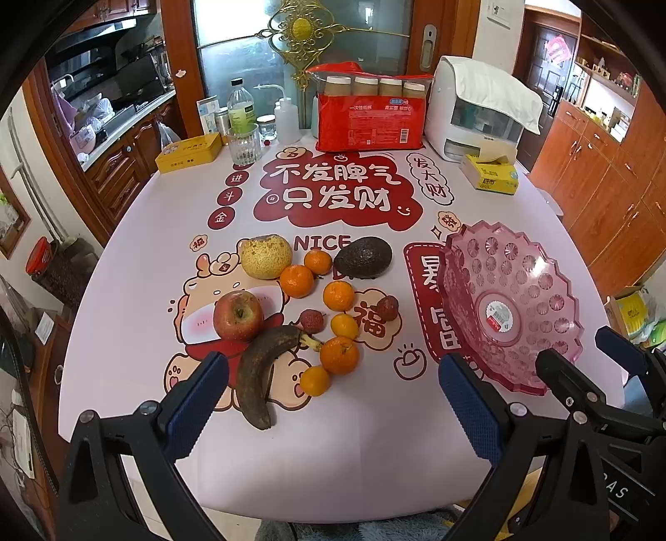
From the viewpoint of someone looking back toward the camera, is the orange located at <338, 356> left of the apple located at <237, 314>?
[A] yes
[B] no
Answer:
[A] yes
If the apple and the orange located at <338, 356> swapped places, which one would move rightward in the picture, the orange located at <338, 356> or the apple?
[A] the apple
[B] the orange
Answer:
[A] the apple
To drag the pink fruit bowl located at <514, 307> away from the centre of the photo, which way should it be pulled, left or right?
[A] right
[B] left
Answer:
[A] right
